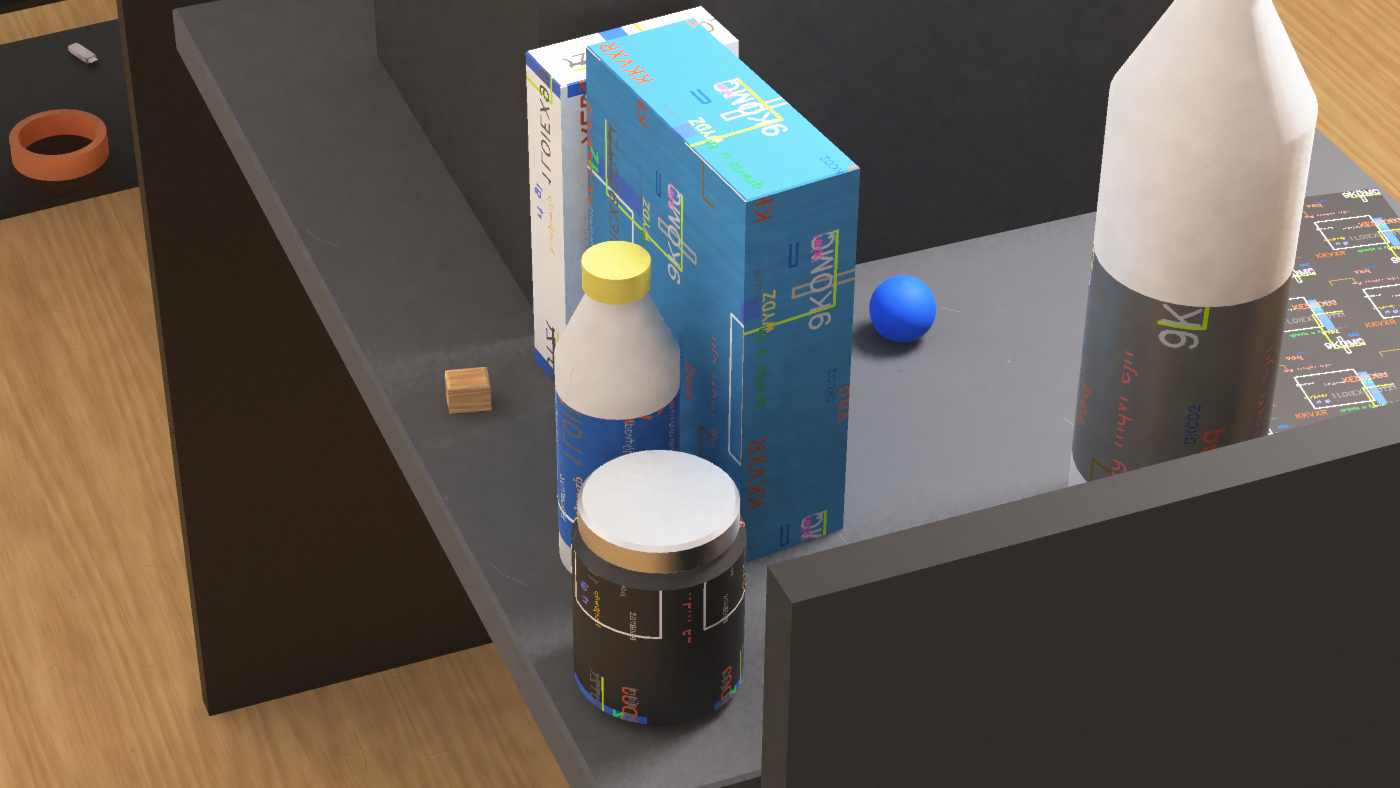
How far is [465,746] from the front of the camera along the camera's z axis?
2246 mm

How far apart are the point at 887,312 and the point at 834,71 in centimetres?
12.4

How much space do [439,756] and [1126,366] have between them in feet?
3.414

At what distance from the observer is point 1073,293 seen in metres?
1.559

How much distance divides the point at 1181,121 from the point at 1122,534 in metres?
0.308

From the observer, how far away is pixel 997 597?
97.2 cm

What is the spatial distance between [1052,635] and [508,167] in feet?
1.997

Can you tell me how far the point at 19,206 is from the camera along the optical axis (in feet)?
9.253

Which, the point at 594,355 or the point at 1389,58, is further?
the point at 1389,58

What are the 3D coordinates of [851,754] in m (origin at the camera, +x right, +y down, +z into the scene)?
(0.050, 0.119, 0.988)

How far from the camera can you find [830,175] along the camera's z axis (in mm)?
1275

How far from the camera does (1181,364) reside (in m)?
1.298

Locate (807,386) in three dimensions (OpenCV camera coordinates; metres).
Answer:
(0.048, -0.003, 1.337)

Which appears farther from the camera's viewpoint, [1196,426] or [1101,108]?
[1101,108]

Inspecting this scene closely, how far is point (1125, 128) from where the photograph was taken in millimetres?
1254

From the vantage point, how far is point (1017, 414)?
4.837ft

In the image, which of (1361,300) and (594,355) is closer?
(594,355)
